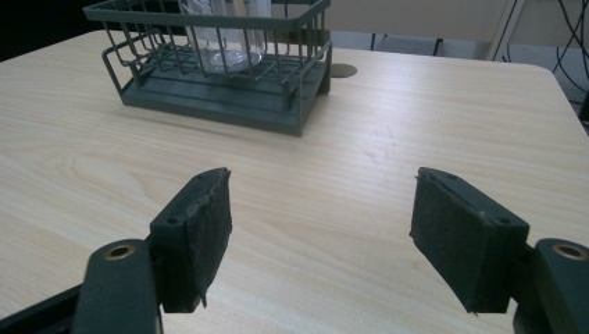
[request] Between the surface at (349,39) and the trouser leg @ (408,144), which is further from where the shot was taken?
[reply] Not in view
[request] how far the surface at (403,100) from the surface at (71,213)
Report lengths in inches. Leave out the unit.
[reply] 12.8
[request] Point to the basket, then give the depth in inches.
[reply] (229,98), 12.3 inches
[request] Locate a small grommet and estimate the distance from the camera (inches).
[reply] (343,71), 15.6 inches
